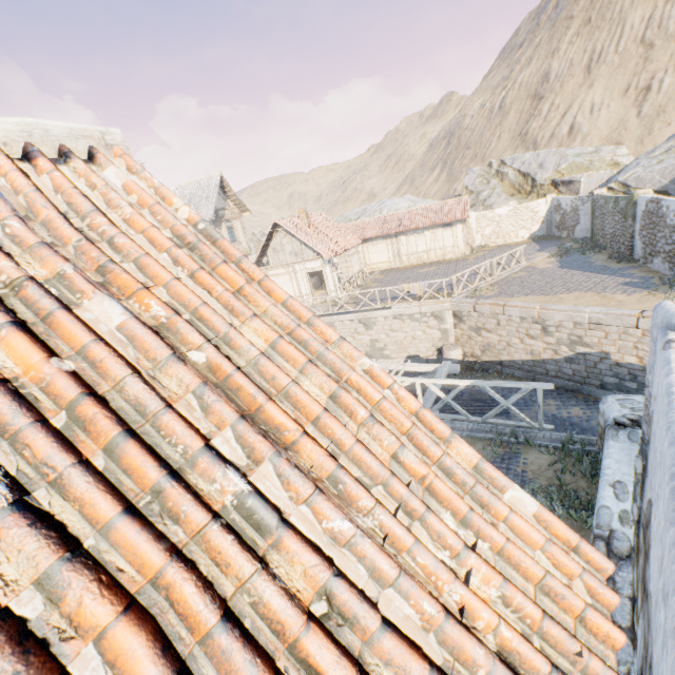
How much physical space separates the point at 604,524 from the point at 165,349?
5341 mm

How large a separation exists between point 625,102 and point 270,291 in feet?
198

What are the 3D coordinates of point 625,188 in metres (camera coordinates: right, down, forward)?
(17.95, -9.29, 21.00)

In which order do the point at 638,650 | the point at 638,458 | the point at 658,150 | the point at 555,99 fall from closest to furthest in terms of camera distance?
the point at 638,650 → the point at 638,458 → the point at 658,150 → the point at 555,99

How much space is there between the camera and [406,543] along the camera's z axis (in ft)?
4.77

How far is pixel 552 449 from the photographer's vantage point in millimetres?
6500

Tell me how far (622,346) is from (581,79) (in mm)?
57906

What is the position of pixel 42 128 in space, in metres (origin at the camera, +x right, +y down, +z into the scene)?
(-1.88, -1.34, 2.15)

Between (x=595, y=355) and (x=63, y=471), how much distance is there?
15449mm

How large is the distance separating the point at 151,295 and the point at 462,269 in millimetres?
24188

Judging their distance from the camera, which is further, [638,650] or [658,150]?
[658,150]

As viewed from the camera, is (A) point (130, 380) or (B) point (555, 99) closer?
(A) point (130, 380)

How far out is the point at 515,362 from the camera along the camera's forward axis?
15281 mm

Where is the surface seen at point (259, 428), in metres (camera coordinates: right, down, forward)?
(-0.35, 0.41, 1.52)

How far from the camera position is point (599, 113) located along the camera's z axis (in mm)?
43125

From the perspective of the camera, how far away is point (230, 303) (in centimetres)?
194

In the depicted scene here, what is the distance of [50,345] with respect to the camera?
4.46 feet

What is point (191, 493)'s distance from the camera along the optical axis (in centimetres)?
119

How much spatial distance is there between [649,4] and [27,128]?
75160 millimetres

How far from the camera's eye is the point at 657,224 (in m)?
14.4

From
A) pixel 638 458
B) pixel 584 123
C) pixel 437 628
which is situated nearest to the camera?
pixel 437 628

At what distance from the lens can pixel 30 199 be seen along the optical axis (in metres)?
1.81

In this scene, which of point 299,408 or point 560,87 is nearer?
point 299,408
